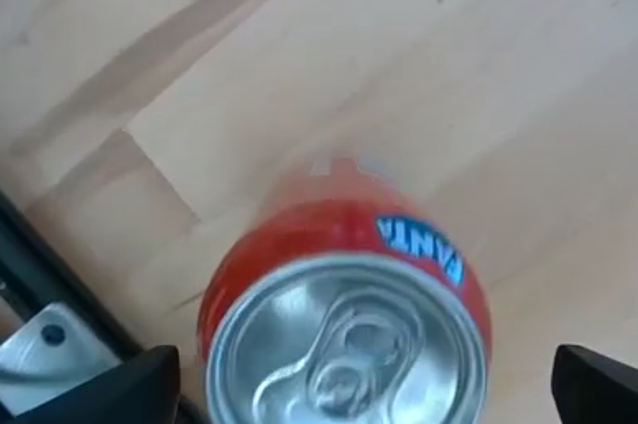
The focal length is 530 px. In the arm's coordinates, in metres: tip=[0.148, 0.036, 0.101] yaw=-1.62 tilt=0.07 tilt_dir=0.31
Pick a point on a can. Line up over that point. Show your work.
Can: pixel (344, 327)
Spot straight below the gripper: (360, 367)
Error right in the image ≈ -0.004 m
Error up in the image ≈ 0.013 m
Image right, in the arm's axes = (cos(yaw), sin(yaw)) = (cos(-1.62), sin(-1.62)) = (-0.049, -0.999)
Image up, in the arm's axes = (-sin(yaw), cos(yaw)) = (0.999, -0.049)
Move = error right × image right + error up × image up = -0.004 × (-0.049, -0.999) + 0.013 × (0.999, -0.049) = (0.013, 0.003) m
Goal = tip + move = (0.148, 0.036) + (0.013, 0.003) = (0.161, 0.039) m
Length of the move = √(0.013² + 0.003²) = 0.013 m
Lined up before moving (within 0.02 m)? 0.013 < 0.02, so yes
